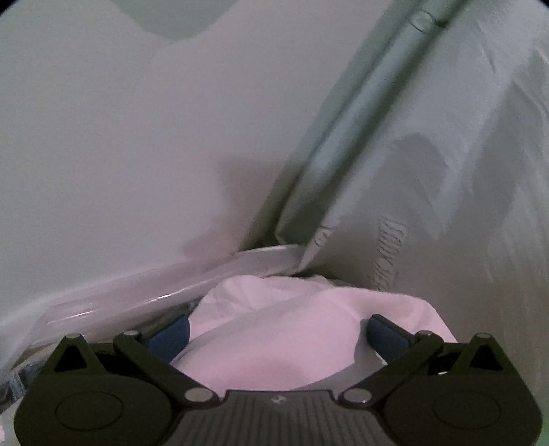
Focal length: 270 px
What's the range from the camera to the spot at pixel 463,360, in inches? Maybe 2.4 in.
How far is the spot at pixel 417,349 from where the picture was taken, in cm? I'd estimate 7.6 cm.
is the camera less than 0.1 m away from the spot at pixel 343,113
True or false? false
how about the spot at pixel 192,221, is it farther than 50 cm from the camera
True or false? false
